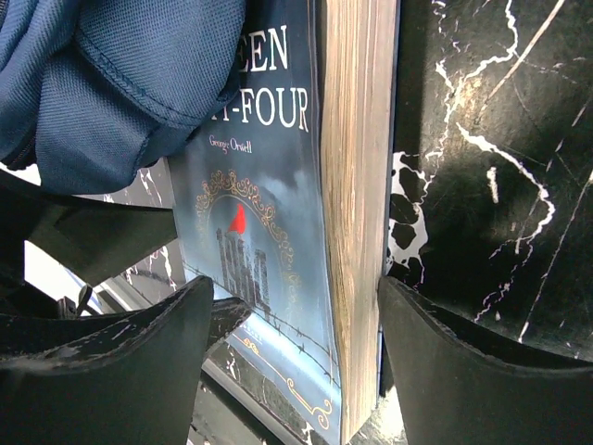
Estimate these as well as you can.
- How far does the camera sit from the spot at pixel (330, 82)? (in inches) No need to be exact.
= 4
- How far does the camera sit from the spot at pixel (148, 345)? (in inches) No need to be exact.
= 3
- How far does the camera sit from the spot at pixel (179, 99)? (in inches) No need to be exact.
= 5
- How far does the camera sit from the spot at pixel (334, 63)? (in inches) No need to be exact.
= 4
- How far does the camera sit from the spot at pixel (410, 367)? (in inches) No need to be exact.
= 4
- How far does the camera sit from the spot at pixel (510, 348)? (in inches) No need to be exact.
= 3
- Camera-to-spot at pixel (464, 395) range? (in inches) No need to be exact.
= 3
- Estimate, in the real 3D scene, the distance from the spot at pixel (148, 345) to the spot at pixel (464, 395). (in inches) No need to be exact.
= 3
